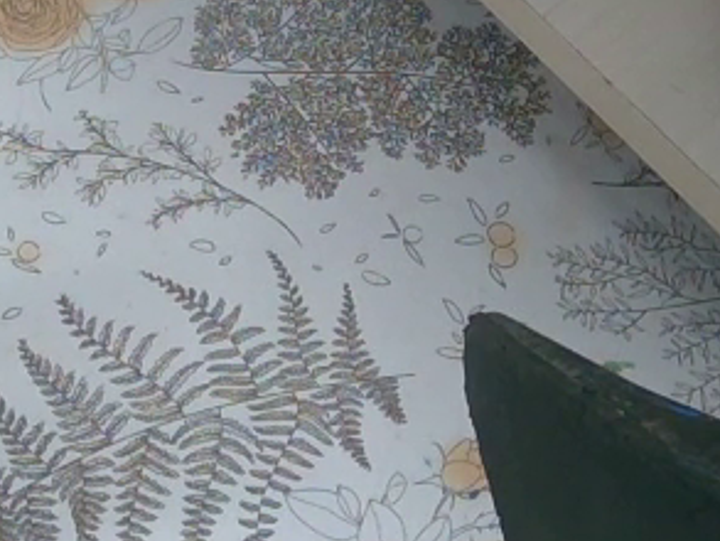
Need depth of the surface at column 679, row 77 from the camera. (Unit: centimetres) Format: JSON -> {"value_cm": 30.2}
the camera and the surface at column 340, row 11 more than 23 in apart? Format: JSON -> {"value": false}
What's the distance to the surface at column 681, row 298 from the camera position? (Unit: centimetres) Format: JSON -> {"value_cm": 35.8}
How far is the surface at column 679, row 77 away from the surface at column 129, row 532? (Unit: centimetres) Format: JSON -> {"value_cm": 21.6}
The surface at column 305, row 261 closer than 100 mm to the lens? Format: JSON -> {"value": false}
